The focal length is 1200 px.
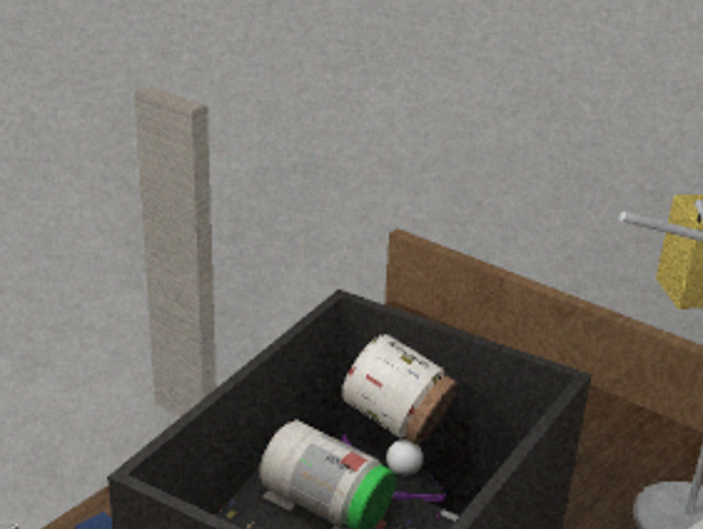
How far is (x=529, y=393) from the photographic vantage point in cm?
126.5

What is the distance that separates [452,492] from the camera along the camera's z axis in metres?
1.381

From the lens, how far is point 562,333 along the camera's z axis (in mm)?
1597

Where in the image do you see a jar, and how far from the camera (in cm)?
[400, 388], 121.5 cm

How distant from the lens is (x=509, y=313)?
5.379ft

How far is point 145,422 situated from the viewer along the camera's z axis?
2643mm

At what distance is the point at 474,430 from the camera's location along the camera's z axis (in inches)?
52.14
